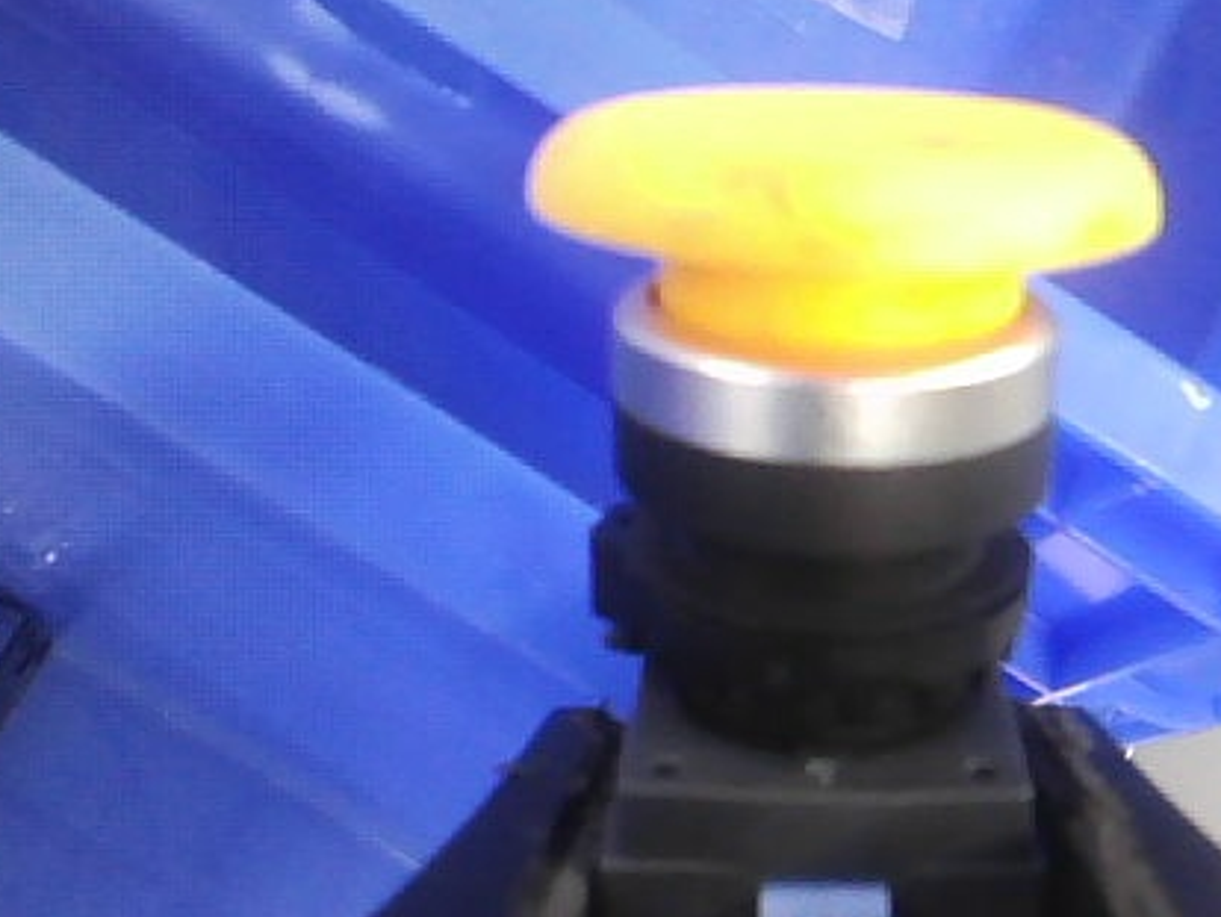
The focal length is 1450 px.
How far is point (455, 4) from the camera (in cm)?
14.3
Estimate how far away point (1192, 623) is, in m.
0.183
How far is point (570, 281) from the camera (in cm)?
15.9
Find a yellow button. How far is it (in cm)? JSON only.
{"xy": [827, 225], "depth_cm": 8.7}
